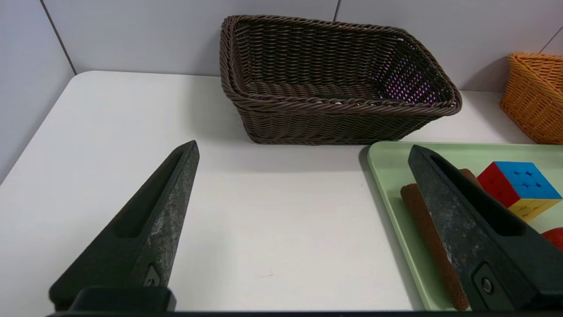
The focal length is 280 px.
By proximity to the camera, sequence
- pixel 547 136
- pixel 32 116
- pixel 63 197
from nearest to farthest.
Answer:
1. pixel 63 197
2. pixel 32 116
3. pixel 547 136

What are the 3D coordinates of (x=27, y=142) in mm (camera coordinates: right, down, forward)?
(-316, -22, 349)

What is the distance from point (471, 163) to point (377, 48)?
0.230m

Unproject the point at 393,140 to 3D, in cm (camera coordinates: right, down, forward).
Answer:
(16.3, -3.0, 41.2)

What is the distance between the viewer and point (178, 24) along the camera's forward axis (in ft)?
1.362

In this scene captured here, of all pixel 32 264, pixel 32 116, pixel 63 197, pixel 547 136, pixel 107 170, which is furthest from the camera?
pixel 547 136

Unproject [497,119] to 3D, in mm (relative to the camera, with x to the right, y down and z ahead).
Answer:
(396, -76, 513)

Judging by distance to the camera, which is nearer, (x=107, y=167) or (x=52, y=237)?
(x=52, y=237)

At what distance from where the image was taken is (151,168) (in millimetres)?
341

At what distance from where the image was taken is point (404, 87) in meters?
0.438

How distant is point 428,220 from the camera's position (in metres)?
0.301

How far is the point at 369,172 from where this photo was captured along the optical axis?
0.383 meters

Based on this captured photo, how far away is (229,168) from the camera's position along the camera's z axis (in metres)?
0.357

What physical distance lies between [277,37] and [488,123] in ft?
1.316

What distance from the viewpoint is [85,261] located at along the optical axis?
64mm

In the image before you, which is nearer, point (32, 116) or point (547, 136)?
point (32, 116)

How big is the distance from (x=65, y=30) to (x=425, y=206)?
20.93 inches

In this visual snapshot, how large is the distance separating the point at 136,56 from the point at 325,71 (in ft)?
1.000

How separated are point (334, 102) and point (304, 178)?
0.104m

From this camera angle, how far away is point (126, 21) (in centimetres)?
40.3

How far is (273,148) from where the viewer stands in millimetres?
388

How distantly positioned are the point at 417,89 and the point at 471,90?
0.245 m

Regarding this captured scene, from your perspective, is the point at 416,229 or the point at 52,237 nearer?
the point at 52,237
